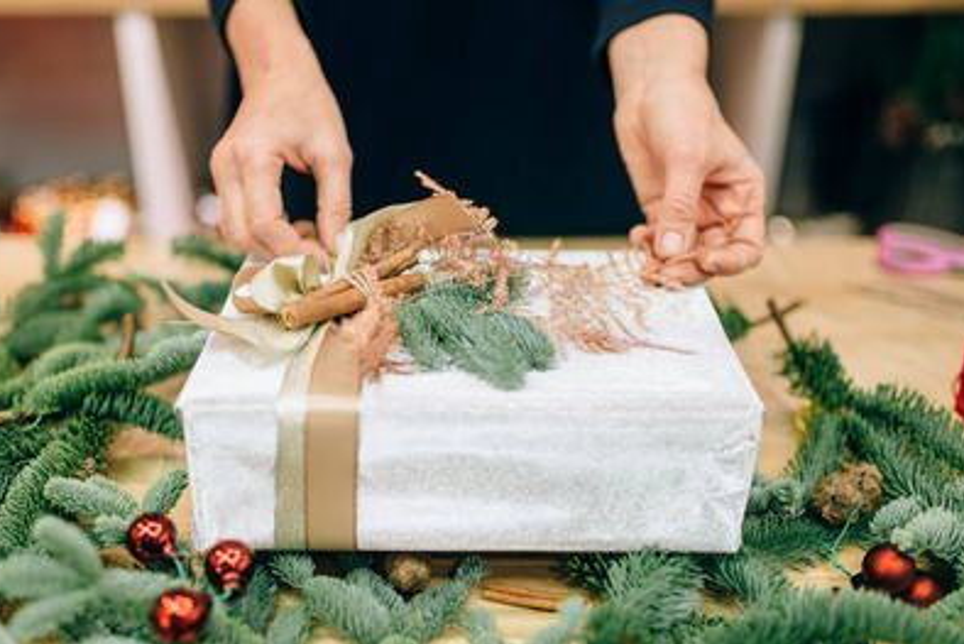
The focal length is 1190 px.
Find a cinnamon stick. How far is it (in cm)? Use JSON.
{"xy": [343, 299], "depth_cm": 63.5}
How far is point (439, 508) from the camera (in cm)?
59.3
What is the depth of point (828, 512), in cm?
64.8
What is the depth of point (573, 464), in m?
0.582
